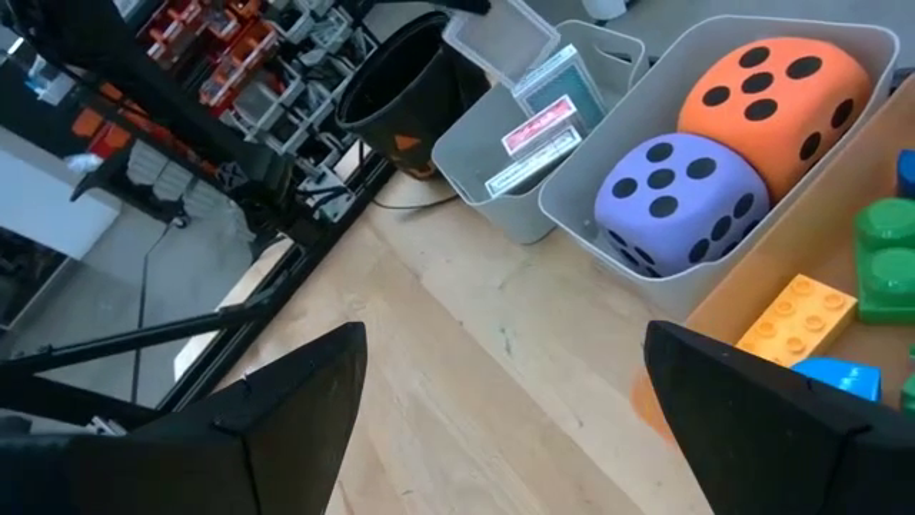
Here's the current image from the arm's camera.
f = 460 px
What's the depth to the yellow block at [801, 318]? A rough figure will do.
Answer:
The camera is 258 mm from the yellow block at [801, 318].
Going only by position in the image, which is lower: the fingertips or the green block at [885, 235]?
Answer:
The fingertips are lower in the image.
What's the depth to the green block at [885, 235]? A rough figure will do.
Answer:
The camera is 240 mm from the green block at [885, 235].
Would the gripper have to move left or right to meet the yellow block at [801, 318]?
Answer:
Right, that's it.
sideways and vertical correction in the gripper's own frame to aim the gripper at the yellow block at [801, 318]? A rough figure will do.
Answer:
The sideways and vertical offset from the gripper's axis to the yellow block at [801, 318] is 181 mm right and 65 mm down.
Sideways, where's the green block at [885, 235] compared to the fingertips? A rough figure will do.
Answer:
213 mm right to line up with the green block at [885, 235].
